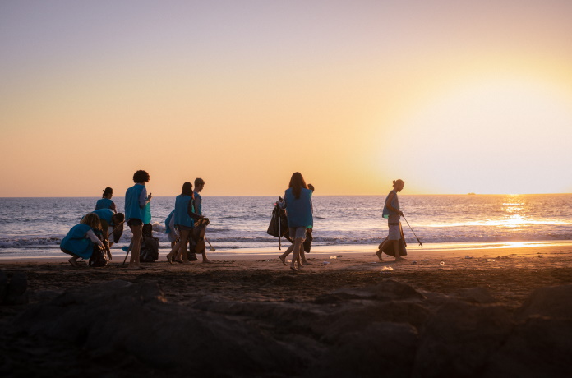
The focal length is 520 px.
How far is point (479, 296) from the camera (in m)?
4.73
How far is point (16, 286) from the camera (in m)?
5.71
